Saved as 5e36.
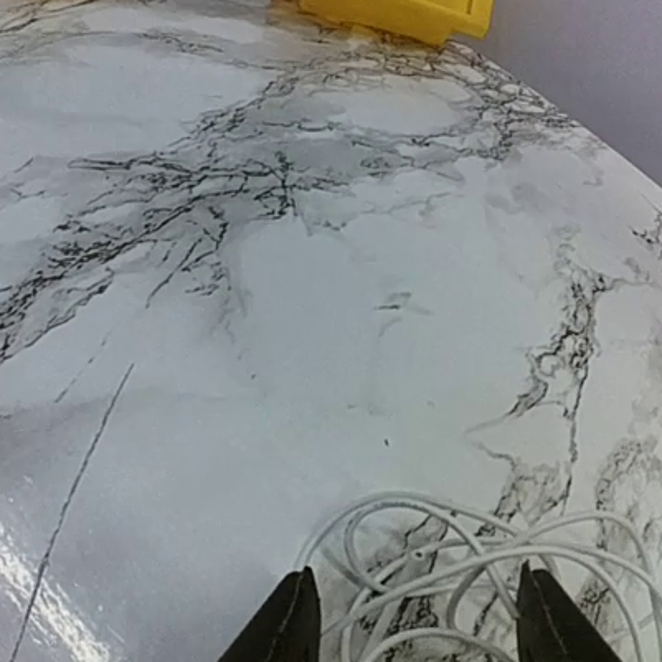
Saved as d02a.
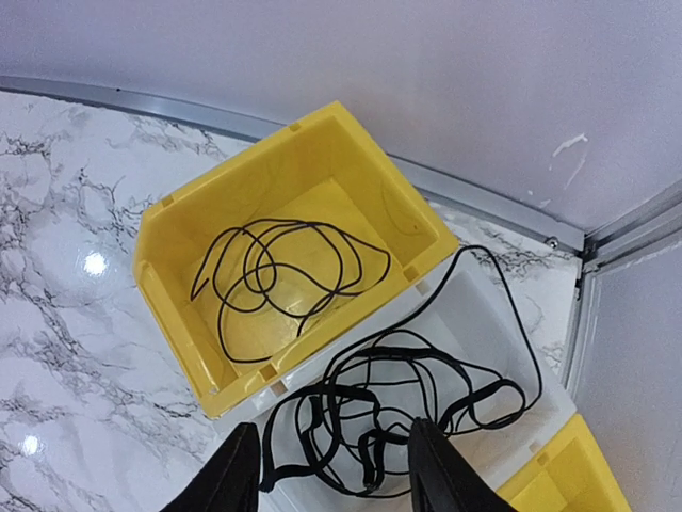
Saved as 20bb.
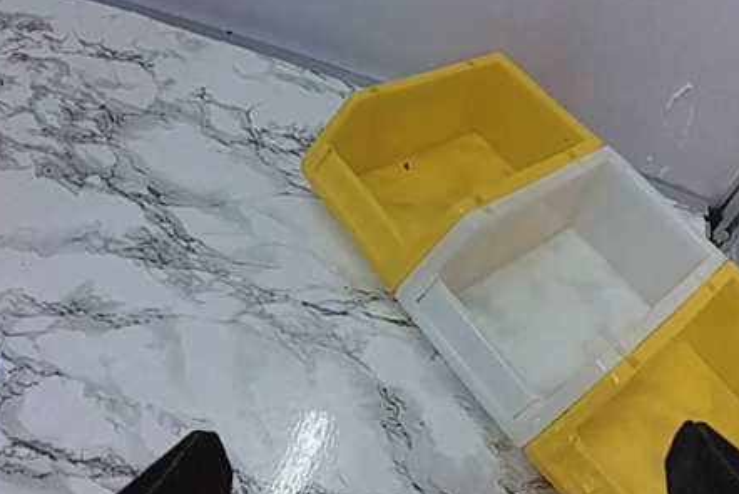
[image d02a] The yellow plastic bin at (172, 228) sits 17.1 cm from the gripper's fingertips.
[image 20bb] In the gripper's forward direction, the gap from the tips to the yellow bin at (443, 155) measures 37.4 cm.
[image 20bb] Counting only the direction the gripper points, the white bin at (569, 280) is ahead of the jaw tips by 27.5 cm.
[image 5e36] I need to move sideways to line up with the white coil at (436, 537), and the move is 0.5 cm to the right.
